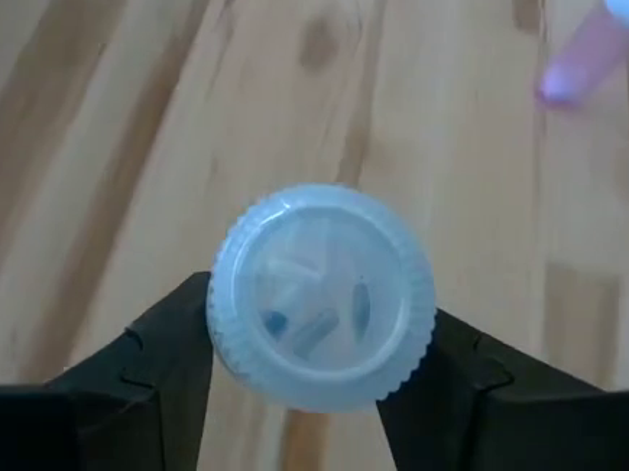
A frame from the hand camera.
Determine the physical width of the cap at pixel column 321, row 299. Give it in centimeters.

3.7 cm

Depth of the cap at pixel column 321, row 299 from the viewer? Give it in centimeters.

7.7 cm

